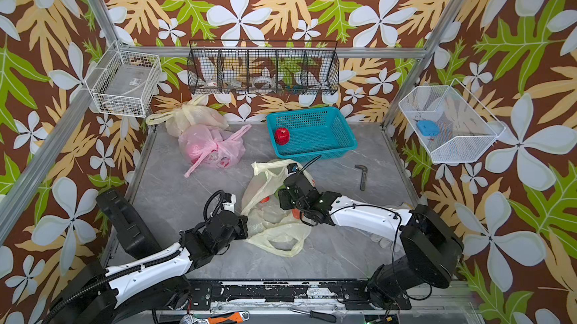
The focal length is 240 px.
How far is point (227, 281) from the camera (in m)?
0.80
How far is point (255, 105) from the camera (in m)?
1.18
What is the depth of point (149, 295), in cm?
56.6
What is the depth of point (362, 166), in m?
1.06
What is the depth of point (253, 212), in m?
0.87
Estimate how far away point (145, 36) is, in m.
0.91
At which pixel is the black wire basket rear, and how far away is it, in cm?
(220, 66), 97.9 cm
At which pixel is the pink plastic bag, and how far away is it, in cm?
(216, 149), 101.1 cm
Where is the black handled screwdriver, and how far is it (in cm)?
(328, 317), 71.4 cm
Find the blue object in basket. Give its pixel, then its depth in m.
(428, 127), 0.849 m
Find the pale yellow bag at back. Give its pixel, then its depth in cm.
(194, 112), 107.0 cm
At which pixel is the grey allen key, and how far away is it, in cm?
(364, 168), 105.3 cm
